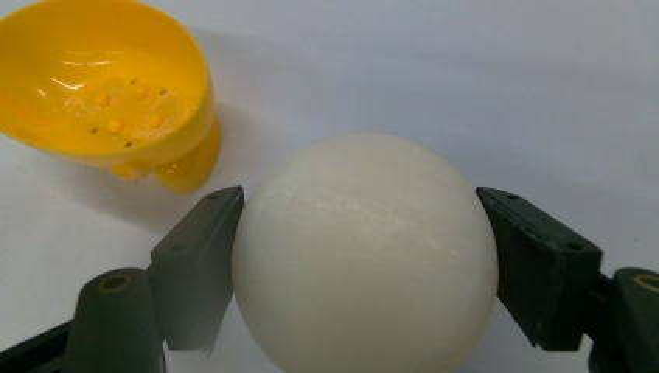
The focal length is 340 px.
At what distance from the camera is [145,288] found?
0.061m

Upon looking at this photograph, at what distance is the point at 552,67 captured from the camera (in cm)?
16.6

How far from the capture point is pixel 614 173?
0.470ft

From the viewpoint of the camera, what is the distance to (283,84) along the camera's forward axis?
18.7cm

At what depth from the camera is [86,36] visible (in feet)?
0.560

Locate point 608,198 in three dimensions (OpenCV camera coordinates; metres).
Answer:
(0.117, 0.005, 0.140)

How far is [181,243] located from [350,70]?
5.68 inches

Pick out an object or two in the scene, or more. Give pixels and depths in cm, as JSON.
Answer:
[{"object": "bowl", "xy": [104, 86], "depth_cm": 17.2}, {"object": "cream-white ball", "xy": [364, 257], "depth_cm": 6.7}]

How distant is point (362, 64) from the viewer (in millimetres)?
184

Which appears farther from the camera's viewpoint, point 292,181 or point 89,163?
point 89,163

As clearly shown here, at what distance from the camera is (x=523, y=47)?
17.3cm

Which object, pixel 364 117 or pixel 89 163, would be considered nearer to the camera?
pixel 89 163

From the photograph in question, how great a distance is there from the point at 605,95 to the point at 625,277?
135 millimetres

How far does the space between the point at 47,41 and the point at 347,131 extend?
0.515ft

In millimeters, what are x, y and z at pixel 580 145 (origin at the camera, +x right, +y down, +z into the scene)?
(112, -18, 150)

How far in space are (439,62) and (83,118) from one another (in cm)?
18.2

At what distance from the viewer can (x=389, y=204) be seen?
7.0cm

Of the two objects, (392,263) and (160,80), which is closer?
(392,263)
